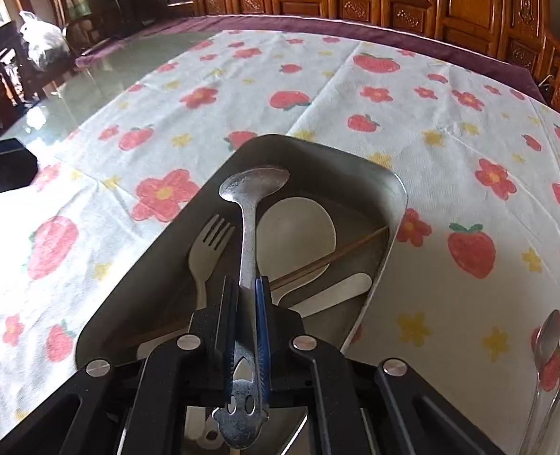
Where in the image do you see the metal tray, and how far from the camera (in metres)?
(396,189), 0.177 metres

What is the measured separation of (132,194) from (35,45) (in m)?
1.773

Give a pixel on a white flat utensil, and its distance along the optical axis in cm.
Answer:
(335, 290), 18.3 cm

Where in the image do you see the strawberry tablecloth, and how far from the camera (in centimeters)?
(295, 85), 36.4 centimeters

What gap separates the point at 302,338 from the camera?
0.084m

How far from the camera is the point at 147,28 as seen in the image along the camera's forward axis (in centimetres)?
117.8

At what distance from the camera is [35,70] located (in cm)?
93.0

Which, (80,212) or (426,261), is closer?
(426,261)

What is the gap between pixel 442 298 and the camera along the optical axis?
18.2 cm

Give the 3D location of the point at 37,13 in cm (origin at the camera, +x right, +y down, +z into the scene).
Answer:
(-148.5, -135.8, 95.4)

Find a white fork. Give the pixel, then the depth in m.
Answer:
(207, 245), 0.201 m

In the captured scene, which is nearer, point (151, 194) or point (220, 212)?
point (220, 212)

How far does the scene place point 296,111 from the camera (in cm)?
32.3

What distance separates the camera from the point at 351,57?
1.368 ft

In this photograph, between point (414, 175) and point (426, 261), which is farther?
point (414, 175)

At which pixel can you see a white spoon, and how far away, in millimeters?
[299,227], 193 millimeters

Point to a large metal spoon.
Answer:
(250, 198)

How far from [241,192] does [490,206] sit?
0.231 metres

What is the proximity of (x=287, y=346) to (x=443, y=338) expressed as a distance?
0.143 m

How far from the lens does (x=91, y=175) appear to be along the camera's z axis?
28.6cm

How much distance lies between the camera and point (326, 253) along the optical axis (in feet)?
0.633

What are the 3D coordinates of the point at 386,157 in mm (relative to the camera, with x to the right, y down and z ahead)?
(106, -68, 268)

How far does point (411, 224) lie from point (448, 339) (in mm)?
97
